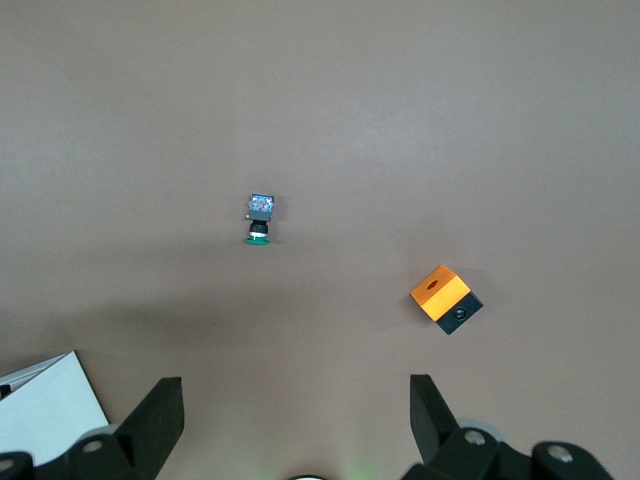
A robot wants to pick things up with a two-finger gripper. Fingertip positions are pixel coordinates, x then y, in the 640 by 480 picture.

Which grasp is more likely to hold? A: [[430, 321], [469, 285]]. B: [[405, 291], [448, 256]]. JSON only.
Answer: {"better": "A", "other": "misses"}

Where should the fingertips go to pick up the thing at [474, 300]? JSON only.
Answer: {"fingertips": [[425, 319], [468, 280]]}

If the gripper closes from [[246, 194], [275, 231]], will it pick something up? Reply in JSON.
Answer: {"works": true}

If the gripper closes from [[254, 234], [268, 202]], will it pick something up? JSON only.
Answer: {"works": false, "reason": "too_narrow"}

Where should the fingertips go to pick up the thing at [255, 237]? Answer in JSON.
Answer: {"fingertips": [[244, 215], [278, 221]]}

